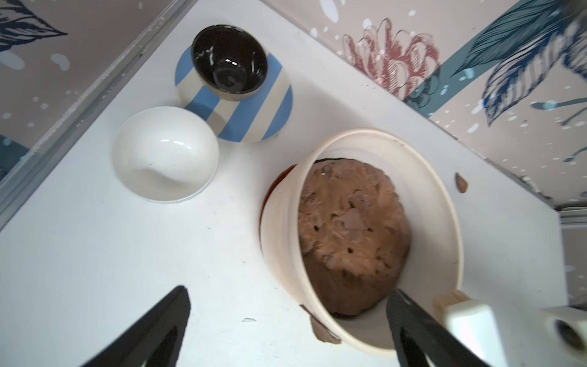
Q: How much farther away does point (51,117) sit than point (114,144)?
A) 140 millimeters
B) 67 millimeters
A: B
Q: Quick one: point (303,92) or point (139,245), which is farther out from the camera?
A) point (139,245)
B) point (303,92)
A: B
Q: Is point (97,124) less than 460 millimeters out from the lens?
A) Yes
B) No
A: A
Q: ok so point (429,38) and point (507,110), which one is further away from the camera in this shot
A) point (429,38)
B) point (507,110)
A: B
